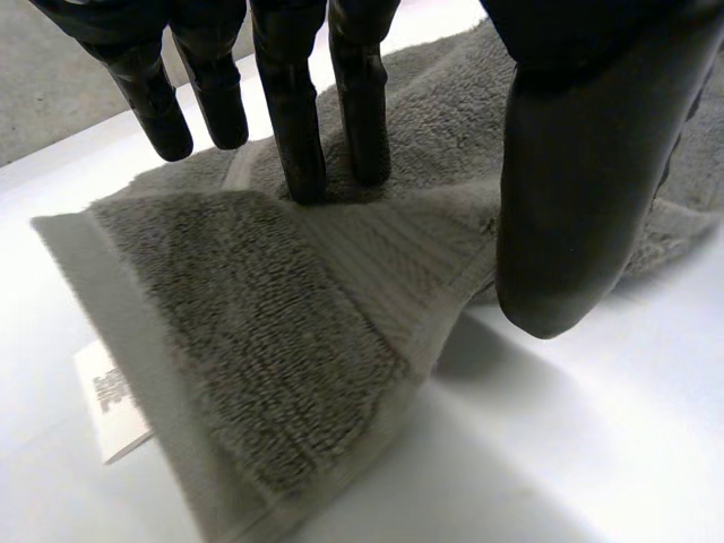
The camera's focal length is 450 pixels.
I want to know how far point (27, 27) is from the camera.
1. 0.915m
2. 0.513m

2. 0.513m

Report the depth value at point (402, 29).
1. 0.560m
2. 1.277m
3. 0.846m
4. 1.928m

1. 0.560m

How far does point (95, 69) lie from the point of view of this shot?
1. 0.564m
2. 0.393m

1. 0.564m

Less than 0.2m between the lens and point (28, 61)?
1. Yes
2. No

2. No

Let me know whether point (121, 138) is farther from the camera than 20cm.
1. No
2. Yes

2. Yes

